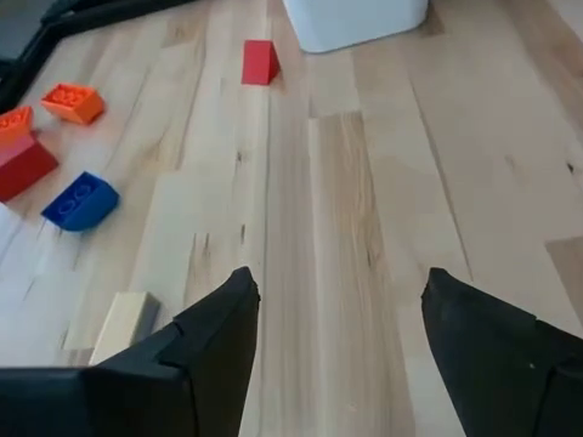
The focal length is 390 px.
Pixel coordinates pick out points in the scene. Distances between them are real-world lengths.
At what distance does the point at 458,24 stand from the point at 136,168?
1.038 feet

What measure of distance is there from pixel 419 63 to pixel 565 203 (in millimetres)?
173

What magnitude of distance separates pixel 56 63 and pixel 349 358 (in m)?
0.544

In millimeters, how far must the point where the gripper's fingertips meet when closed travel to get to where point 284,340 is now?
122

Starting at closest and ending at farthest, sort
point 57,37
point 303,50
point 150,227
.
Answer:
point 150,227, point 303,50, point 57,37

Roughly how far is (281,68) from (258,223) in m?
0.185

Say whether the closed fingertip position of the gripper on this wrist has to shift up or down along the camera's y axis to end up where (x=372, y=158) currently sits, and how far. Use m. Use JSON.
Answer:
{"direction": "up", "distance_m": 0.064}

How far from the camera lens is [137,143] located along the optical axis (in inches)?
14.55

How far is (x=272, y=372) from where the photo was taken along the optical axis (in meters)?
0.211

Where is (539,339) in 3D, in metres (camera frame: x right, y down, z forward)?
(0.042, 0.020, 0.065)

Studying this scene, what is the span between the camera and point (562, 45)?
0.301 m

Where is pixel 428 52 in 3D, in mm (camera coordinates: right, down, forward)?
(119, -144, 339)

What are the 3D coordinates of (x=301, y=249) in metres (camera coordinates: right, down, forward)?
(0.007, 0.020, 0.253)

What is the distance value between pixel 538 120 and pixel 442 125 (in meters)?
0.063

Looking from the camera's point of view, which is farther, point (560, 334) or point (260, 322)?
point (260, 322)

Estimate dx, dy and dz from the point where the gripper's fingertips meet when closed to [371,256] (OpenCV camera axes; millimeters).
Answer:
(35, 3, 128)

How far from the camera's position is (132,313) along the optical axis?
0.785 ft

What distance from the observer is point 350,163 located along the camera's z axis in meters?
0.286

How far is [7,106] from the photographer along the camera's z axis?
469mm

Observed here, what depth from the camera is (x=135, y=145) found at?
0.370 m

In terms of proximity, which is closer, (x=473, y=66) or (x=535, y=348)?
(x=535, y=348)

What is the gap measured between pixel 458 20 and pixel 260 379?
35.0 centimetres

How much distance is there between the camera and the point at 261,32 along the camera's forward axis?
1.429 ft

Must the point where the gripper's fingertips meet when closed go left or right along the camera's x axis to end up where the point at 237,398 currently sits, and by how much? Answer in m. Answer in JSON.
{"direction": "left", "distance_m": 0.025}

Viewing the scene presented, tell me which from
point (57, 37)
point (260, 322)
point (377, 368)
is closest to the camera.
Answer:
point (377, 368)

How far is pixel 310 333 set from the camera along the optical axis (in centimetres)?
21.8
